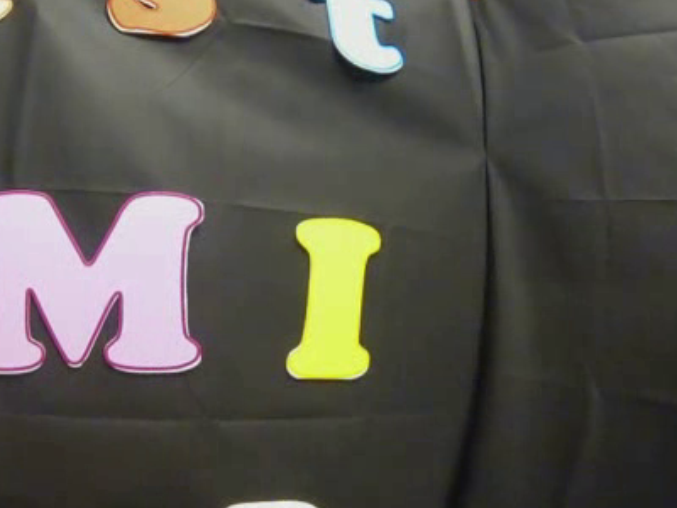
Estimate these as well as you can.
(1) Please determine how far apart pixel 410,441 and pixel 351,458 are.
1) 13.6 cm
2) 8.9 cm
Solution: 1
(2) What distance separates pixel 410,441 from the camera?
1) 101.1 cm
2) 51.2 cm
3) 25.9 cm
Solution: 1
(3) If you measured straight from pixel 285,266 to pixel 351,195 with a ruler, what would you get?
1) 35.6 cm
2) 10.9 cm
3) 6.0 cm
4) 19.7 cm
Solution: 4
